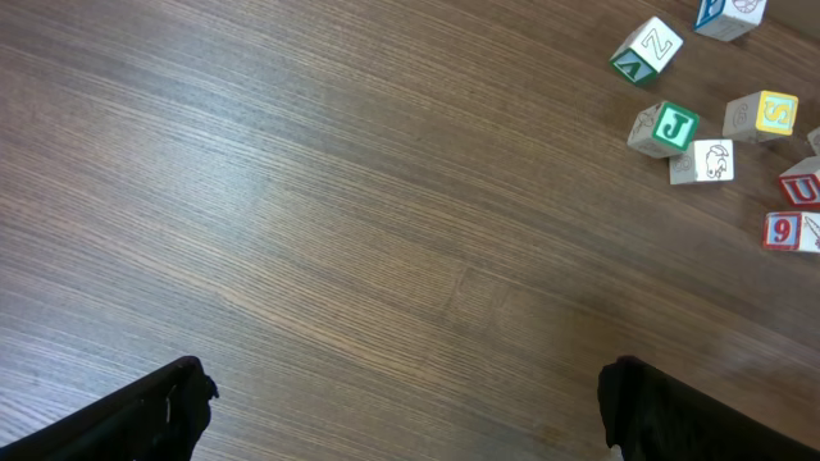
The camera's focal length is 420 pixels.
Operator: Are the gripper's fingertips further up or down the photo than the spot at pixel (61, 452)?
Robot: up
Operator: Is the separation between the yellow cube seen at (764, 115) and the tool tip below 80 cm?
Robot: yes
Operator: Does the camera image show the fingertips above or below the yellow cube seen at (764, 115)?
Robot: below
